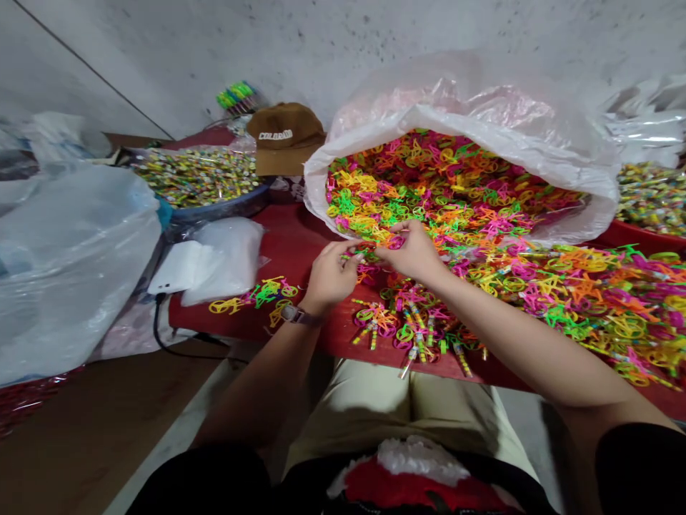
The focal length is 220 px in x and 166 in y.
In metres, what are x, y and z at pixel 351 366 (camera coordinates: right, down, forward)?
(0.020, 0.297, 0.464)

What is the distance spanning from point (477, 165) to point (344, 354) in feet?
1.819

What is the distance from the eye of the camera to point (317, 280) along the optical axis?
0.323 metres

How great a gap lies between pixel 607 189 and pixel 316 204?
53.3cm

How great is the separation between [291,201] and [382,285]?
1.435 feet

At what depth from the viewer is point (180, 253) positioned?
1.759ft

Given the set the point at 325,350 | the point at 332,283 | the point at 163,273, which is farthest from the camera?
the point at 163,273

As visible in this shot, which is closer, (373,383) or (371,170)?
(373,383)

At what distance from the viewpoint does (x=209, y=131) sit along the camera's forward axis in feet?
4.194

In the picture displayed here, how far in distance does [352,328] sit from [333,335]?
0.036m

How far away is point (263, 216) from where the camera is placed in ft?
2.182

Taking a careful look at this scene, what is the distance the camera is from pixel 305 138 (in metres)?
0.505

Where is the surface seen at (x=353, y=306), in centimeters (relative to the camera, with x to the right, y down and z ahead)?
(2.3, 12.6, 43.4)

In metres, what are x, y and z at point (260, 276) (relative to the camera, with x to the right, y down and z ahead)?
(-0.170, 0.052, 0.503)

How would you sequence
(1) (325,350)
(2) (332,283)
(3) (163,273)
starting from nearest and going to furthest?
(2) (332,283) → (1) (325,350) → (3) (163,273)

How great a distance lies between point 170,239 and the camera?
1.893ft

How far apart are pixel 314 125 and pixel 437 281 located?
0.523m

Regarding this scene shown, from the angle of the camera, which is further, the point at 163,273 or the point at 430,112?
the point at 163,273

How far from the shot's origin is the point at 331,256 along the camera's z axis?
0.330m

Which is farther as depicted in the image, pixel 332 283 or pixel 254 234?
pixel 254 234

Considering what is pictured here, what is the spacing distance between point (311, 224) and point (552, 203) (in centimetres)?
57.6

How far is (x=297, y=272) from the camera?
504 millimetres

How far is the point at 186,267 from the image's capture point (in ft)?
1.672
